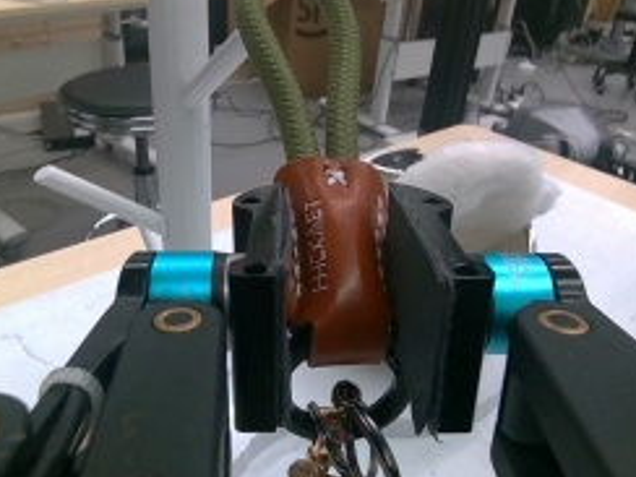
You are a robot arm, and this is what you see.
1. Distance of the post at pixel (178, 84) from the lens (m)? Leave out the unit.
0.192
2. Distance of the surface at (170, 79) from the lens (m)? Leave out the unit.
0.191
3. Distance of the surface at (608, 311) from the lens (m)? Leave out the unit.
0.440
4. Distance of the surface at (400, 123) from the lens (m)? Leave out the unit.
2.655
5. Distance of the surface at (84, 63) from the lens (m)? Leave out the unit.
1.773
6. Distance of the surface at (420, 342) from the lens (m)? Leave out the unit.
0.088
